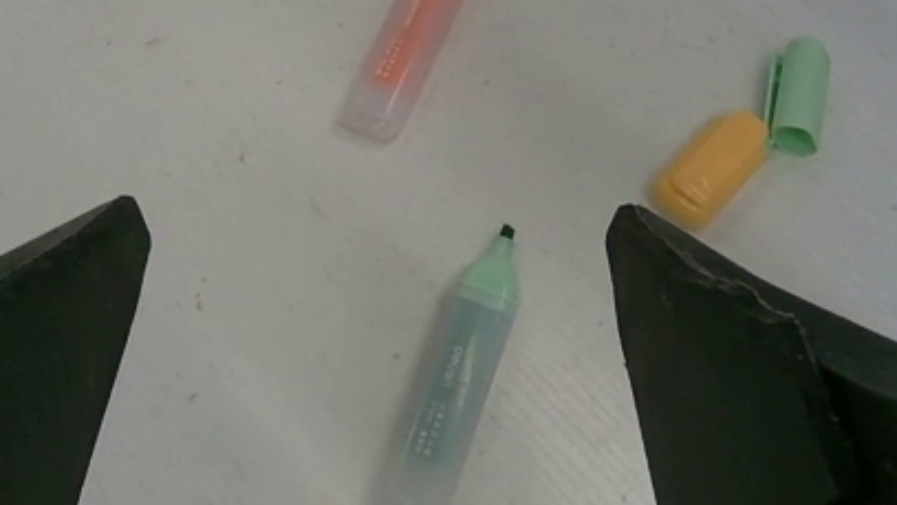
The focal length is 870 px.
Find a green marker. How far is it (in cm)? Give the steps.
Position in the image: (477, 314)
Edge pixels: (422, 364), (487, 387)
Apparent span = √((487 - 422)² + (387 - 364)²) = 69 px
Actual span ≈ 2.3 cm
Distance from the camera = focal length · actual span / apparent span = 870 · 2.3 / 69 = 29.0 cm
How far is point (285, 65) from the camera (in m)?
0.35
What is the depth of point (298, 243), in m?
0.32
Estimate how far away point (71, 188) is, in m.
0.33
